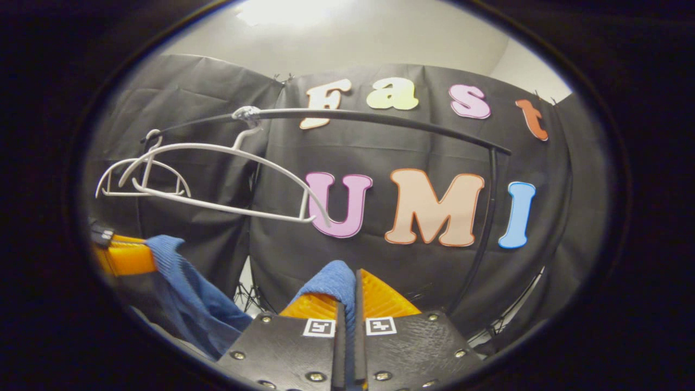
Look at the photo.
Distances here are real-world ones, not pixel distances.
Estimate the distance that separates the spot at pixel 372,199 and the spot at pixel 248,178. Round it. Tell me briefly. 65 centimetres
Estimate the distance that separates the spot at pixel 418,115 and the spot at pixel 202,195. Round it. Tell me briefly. 103 centimetres
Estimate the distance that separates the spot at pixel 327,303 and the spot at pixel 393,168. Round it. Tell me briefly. 60 centimetres
